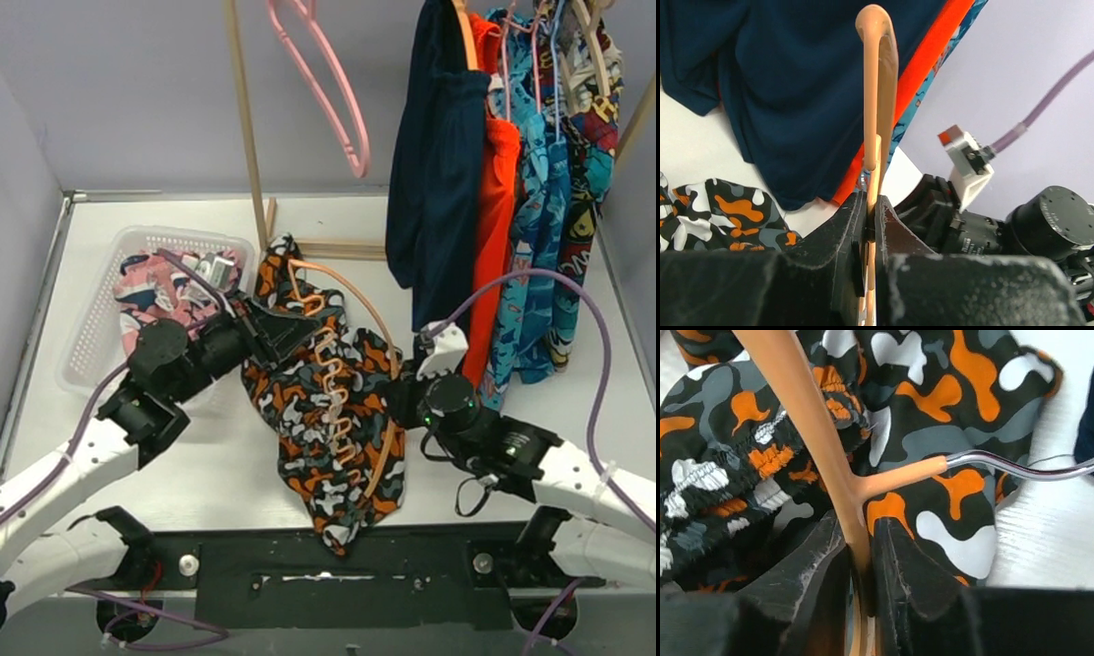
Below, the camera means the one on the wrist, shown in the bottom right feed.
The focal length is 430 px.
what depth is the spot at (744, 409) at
0.190 m
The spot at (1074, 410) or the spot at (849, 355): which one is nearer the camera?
The spot at (849, 355)
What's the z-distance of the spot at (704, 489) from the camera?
0.172 m
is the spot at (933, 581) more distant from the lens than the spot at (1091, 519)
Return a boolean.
False
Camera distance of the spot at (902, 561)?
0.100 m
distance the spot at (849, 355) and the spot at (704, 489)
0.108 m
